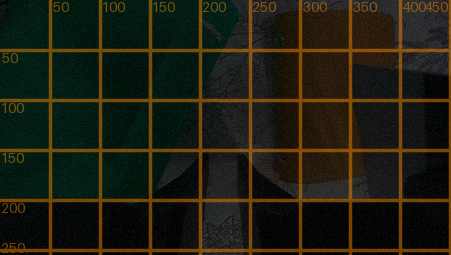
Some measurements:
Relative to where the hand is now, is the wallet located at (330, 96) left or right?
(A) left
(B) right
(B) right
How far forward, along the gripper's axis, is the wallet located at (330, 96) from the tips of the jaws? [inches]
0.9 inches
